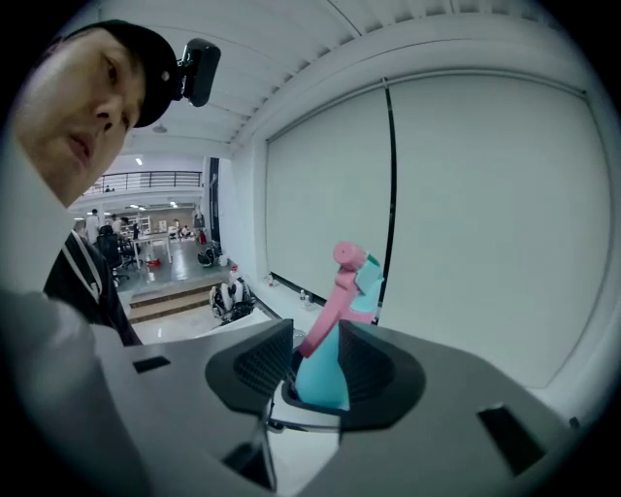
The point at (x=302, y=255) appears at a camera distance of 5.7 feet.
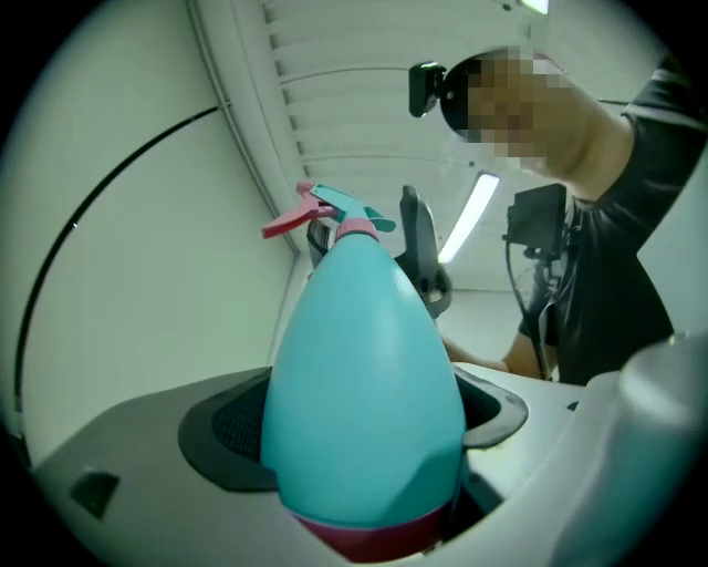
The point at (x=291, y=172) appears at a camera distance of 4.4 feet.
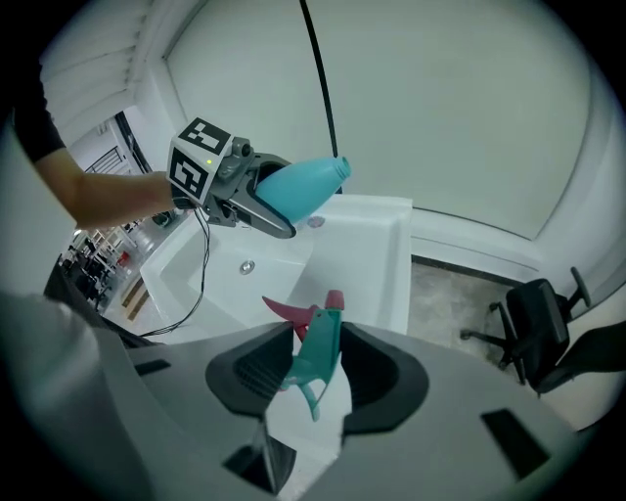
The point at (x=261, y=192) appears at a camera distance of 0.6 feet.
